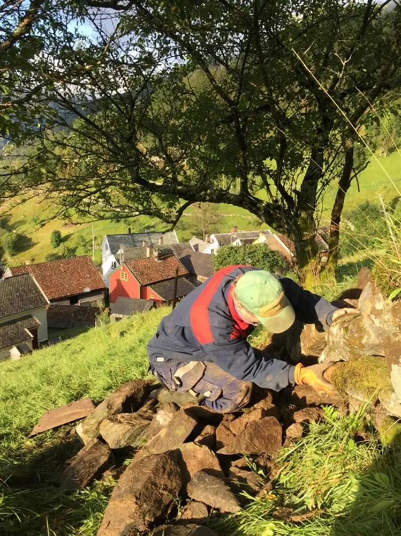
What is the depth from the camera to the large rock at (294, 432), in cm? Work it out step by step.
Opposite edges: (285, 431), (303, 431)
Actual size parallel to the image plane ≈ 13.8 cm
Apparent size = 303 - 285 = 18 px
Focal length ≈ 390 px
Distance from the camera = focal length * actual size / apparent size = 390 * 13.8 / 18 = 299.0 cm
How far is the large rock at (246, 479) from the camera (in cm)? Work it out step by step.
Opposite edges: (228, 477), (263, 485)
Actual size parallel to the image plane ≈ 25.4 cm
Apparent size = sqrt((263 - 228)^2 + (485 - 477)^2) = 36 px
Distance from the camera = focal length * actual size / apparent size = 390 * 25.4 / 36 = 275.2 cm
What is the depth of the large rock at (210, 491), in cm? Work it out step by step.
Opposite edges: (187, 483), (240, 507)
Actual size parallel to the image plane ≈ 38.6 cm
Apparent size = sqrt((240 - 187)^2 + (507 - 483)^2) = 58 px
Distance from the camera = focal length * actual size / apparent size = 390 * 38.6 / 58 = 259.6 cm
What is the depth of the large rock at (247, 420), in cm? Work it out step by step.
Opposite edges: (231, 432), (263, 409)
Actual size parallel to the image plane ≈ 33.1 cm
Apparent size = sqrt((263 - 231)^2 + (432 - 409)^2) = 39 px
Distance from the camera = focal length * actual size / apparent size = 390 * 33.1 / 39 = 331.0 cm
